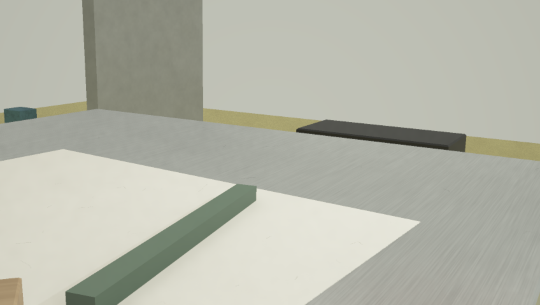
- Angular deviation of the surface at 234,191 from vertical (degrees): 90 deg
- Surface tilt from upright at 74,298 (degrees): 0 deg
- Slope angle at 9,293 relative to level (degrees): 0 deg
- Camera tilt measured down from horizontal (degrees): 12 deg
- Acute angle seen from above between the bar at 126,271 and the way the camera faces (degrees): 19 deg
